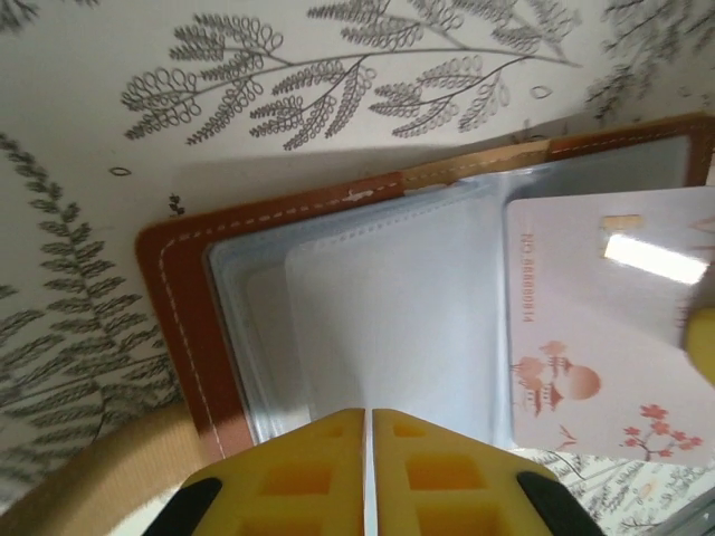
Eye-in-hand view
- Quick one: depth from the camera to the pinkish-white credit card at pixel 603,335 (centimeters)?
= 11.6
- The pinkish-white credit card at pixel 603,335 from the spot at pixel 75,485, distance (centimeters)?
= 13.0
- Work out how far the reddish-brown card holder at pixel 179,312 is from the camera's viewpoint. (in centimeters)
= 8.9
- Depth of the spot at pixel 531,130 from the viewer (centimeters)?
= 11.6
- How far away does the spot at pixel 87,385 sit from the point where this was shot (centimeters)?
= 8.9
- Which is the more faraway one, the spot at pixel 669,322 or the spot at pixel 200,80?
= spot at pixel 669,322
